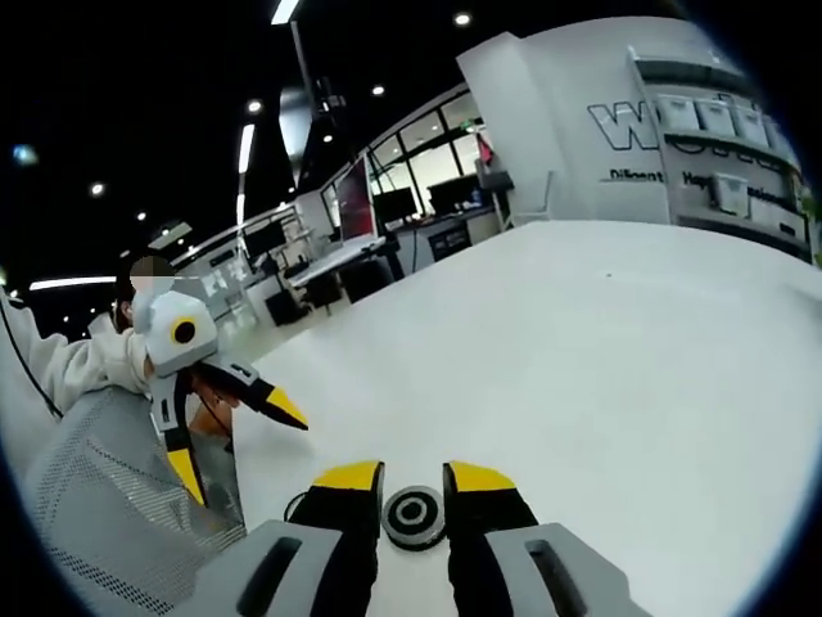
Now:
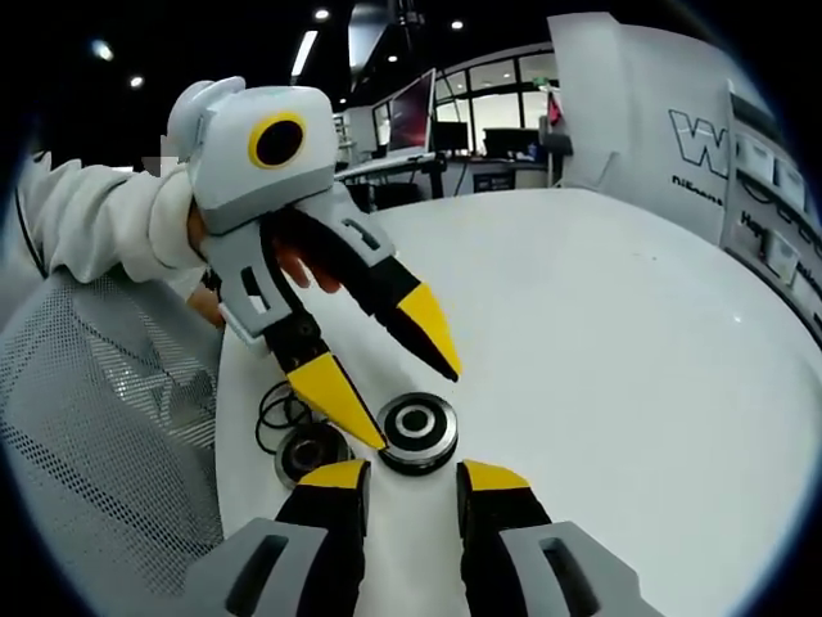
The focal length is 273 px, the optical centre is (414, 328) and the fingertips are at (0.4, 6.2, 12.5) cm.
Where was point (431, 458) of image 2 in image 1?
[427, 538]
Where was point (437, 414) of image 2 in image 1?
[428, 503]
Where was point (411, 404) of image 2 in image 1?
[407, 497]
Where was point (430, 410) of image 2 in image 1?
[423, 501]
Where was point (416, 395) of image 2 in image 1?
[409, 490]
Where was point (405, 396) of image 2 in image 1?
[400, 492]
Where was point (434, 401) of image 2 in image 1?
[424, 492]
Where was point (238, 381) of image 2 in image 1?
[258, 485]
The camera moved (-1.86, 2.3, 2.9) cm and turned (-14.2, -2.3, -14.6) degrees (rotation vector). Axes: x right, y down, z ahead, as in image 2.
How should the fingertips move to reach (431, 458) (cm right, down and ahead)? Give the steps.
Match in image 1: (427, 538)
Lens distortion: too large to triangulate
Depth by eye ≈ 11.7 cm
Right of the camera ≈ 0.8 cm
Down from the camera ≈ 6.0 cm
From the fingertips = (right, down, depth) - fingertips = (0.8, 6.0, 11.7) - (0.4, 6.2, 12.5) = (0.4, -0.2, -0.8) cm
If I closed now, would that point be between the fingertips? yes
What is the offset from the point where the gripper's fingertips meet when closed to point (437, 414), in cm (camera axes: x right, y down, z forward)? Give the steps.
Match in image 1: (428, 503)
Lens distortion: too large to triangulate
Depth by eye ≈ 13.2 cm
Right of the camera ≈ 1.2 cm
Down from the camera ≈ 4.3 cm
From the fingertips = (right, down, depth) - fingertips = (1.2, 4.3, 13.2) - (0.4, 6.2, 12.5) = (0.8, -1.9, 0.7) cm
If I closed now, would that point be between the fingertips? no
